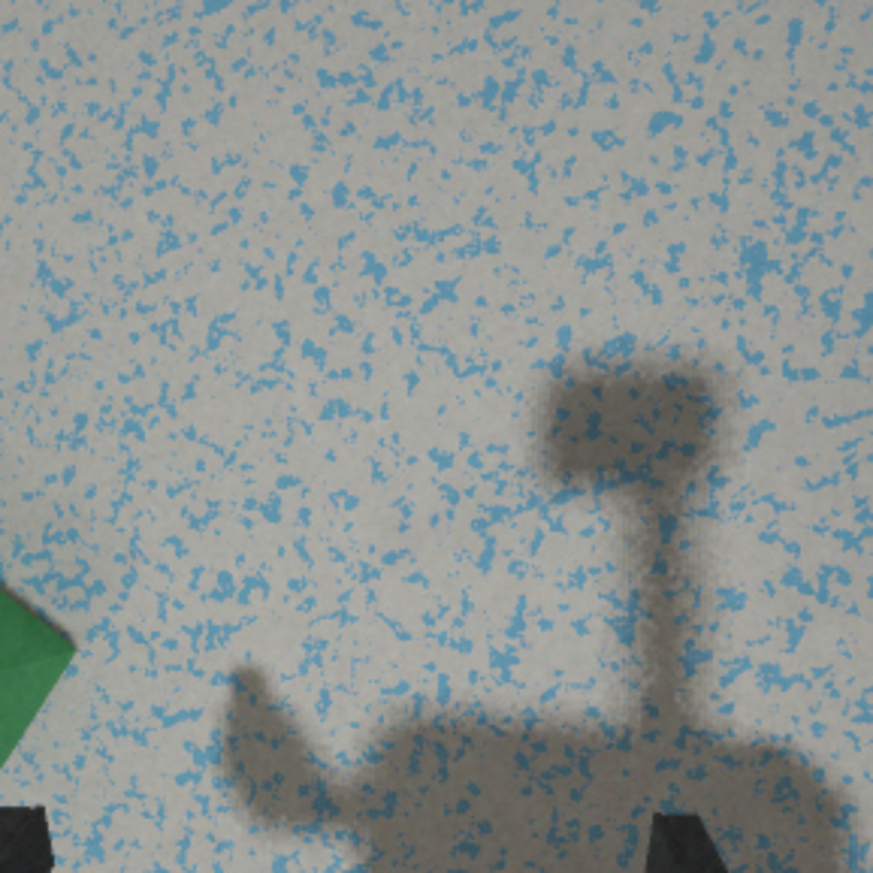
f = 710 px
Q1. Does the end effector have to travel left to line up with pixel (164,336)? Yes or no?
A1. yes

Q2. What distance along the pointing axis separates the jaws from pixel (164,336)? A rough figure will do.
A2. 11 centimetres

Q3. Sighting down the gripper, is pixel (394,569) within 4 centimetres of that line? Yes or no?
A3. yes

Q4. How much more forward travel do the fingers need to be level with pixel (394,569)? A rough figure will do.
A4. 8 centimetres

